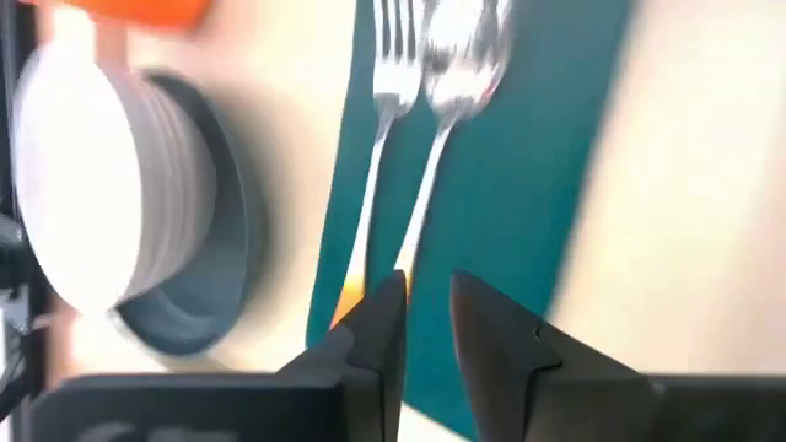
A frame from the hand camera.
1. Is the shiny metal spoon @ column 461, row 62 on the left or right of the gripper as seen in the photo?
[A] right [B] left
A
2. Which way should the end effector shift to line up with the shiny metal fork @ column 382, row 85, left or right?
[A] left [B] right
A
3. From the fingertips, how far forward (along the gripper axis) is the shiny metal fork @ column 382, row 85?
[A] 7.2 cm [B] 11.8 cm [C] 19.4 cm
B
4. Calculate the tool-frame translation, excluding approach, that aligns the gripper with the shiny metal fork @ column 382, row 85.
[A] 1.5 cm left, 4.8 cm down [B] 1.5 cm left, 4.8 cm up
B
